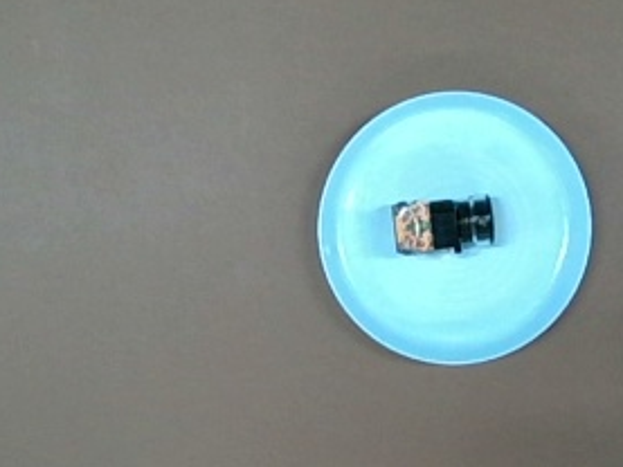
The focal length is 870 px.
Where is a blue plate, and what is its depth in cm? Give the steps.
Position in the image: (475, 306)
Edges: (318, 229), (590, 229)
Size in the image = 590 − 318 = 272 px
Real size ≈ 18.7 cm
Distance from the camera = focal length × real size ÷ size in the image = 870 × 18.7 ÷ 272 = 59.8 cm
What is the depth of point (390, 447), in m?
0.626
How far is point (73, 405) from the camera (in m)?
0.623
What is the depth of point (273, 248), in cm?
61.4
